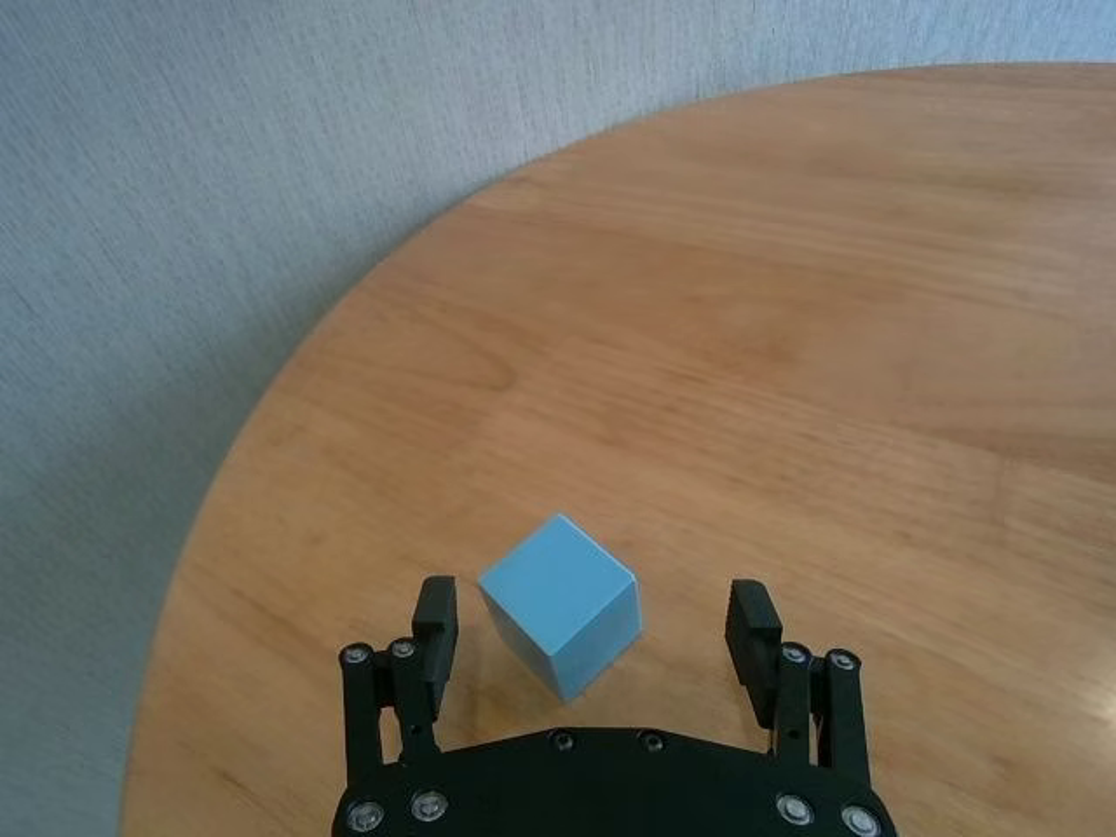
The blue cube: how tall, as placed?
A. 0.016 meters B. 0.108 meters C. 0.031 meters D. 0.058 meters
C
